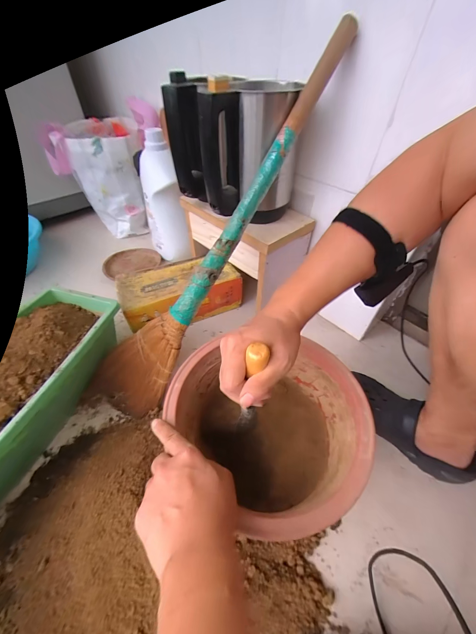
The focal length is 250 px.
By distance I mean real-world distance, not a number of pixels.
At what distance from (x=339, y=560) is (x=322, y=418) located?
0.197 meters

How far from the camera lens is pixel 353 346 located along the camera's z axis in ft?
2.103

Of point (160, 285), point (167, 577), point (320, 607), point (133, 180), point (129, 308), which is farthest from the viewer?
point (133, 180)

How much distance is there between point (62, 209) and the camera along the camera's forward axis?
3.171 ft

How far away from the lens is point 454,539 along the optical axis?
1.314ft

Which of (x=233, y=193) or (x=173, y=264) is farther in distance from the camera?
(x=173, y=264)

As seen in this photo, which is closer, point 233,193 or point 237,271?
point 233,193

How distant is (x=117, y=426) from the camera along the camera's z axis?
1.630ft

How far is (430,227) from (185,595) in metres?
0.383

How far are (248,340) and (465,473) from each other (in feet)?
1.534

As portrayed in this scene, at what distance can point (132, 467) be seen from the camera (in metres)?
0.378

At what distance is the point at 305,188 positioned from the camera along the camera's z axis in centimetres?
55.8

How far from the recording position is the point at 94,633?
28.8cm

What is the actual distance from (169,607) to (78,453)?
0.383m

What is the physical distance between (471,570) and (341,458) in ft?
0.944

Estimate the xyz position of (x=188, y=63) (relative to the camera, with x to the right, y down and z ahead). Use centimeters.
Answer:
(-12.1, -62.0, 61.9)

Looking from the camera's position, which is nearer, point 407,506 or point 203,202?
point 407,506

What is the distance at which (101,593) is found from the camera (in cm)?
29.4

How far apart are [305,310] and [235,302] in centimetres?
43.1

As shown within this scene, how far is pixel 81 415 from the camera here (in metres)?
0.514

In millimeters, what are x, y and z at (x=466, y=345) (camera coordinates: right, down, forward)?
(246, 31, 272)

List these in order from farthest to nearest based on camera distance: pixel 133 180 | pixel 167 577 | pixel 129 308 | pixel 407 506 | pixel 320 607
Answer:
pixel 133 180 → pixel 129 308 → pixel 407 506 → pixel 320 607 → pixel 167 577

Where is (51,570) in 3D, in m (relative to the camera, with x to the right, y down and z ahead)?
(-0.240, 0.327, 0.325)
